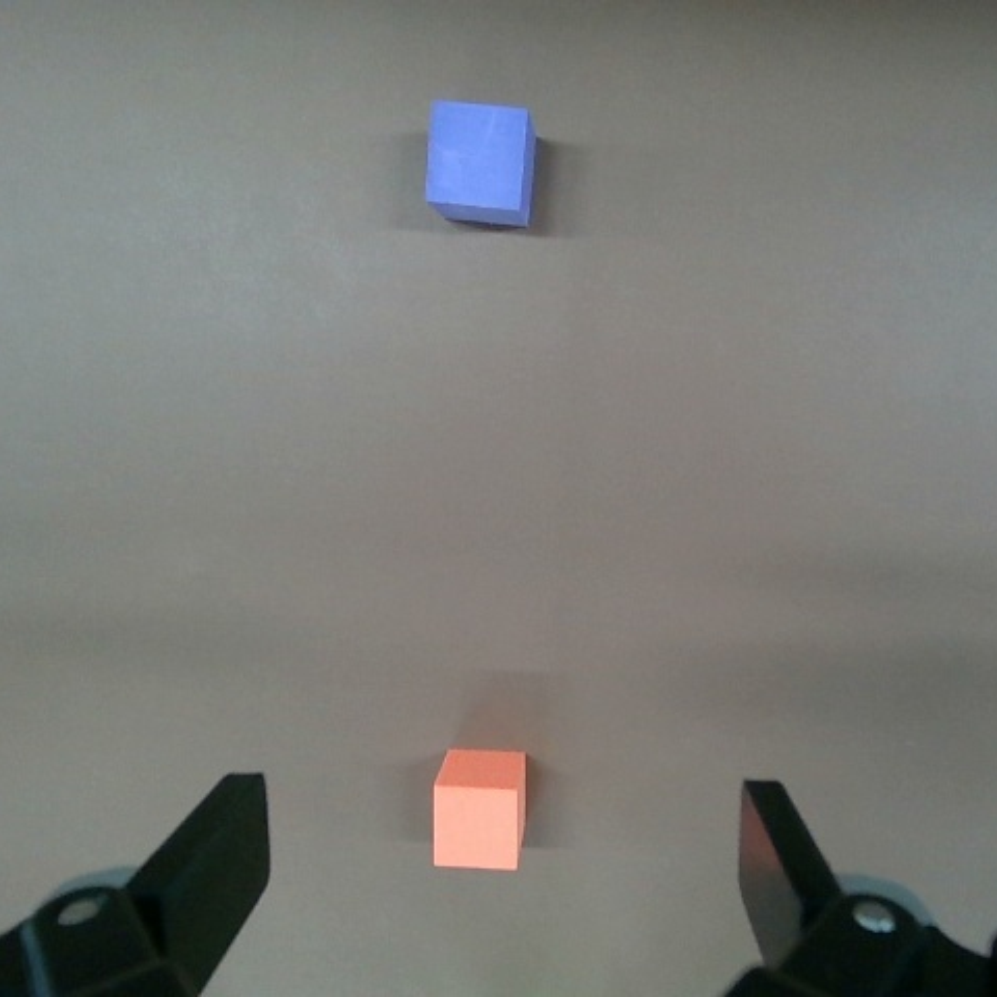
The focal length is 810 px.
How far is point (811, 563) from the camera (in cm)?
58.7
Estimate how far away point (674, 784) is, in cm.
62.1
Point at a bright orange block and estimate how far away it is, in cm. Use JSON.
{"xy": [482, 784], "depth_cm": 57.6}
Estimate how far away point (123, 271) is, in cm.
56.9
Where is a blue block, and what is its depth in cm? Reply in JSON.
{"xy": [482, 144], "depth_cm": 48.9}
